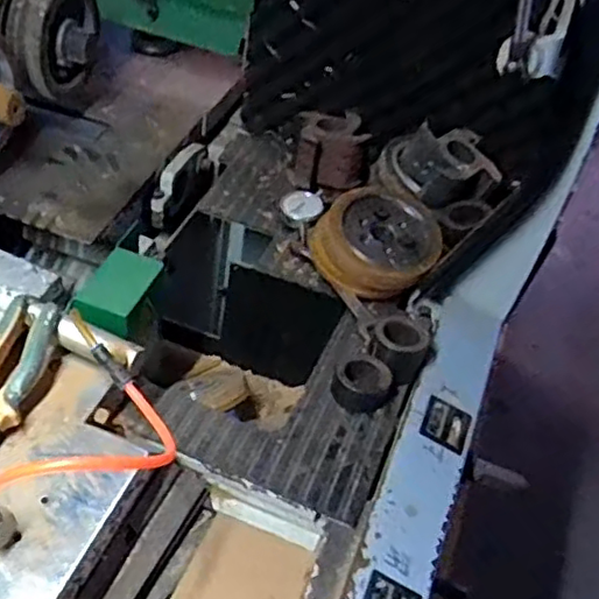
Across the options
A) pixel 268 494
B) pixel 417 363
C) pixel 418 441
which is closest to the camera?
pixel 268 494

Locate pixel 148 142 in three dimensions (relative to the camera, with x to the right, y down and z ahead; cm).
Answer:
(-20.2, -20.4, 92.6)

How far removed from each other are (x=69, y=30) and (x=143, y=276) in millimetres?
331

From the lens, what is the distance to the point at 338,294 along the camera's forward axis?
2.790 ft

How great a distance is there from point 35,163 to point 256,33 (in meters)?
0.34

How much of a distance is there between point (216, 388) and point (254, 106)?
42.6cm

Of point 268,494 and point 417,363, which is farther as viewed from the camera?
point 417,363

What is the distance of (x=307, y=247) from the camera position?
35.32 inches

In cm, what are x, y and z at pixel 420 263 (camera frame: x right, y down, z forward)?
(13.0, -3.5, 82.3)

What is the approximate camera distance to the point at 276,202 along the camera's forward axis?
946 millimetres

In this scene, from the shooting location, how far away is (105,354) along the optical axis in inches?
22.96

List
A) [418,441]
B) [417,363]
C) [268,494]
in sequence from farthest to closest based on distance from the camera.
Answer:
1. [417,363]
2. [418,441]
3. [268,494]

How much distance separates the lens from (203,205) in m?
0.97

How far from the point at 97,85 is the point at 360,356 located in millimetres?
580

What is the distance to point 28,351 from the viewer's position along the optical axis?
584mm

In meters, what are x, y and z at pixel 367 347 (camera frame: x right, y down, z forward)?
(0.072, 0.056, 0.778)

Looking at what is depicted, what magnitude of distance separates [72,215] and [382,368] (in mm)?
395

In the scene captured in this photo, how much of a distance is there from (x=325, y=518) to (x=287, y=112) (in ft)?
2.02

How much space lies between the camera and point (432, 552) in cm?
60.9

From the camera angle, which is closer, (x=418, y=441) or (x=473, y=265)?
(x=418, y=441)

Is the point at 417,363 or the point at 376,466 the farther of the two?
the point at 417,363

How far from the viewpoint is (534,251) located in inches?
32.24

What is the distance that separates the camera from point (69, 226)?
2.550 feet
